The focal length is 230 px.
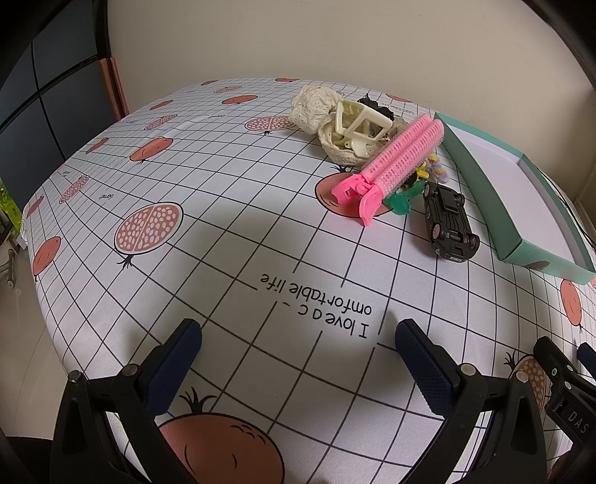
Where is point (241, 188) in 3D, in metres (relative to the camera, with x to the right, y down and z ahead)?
(-0.045, -0.056, 0.180)

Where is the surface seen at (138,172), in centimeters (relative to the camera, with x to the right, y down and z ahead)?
(-19.3, -10.3, 21.6)

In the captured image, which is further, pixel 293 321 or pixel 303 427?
pixel 293 321

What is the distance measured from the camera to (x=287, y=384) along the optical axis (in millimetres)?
94

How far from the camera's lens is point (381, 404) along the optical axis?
0.086 meters

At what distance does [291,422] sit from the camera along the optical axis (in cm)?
8.3

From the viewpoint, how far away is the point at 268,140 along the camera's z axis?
0.770ft

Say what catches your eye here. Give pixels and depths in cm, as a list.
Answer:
- pink roller hair clip [395, 164]: 13.4 cm
- black toy car [449, 222]: 12.3 cm
- white grid cloth [224, 231]: 15.1 cm
- green clip [399, 201]: 15.4 cm

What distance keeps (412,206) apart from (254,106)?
318 millimetres

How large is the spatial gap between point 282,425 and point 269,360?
0.107 feet

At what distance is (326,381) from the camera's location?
0.310 feet

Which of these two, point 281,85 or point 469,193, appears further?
point 281,85

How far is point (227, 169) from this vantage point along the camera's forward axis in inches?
7.89

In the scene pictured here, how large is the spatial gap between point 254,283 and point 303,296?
0.029 metres

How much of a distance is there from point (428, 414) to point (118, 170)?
39.8 cm

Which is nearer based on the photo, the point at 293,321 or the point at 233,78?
the point at 293,321

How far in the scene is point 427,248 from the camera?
0.142 metres

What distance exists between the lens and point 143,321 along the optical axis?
0.360ft
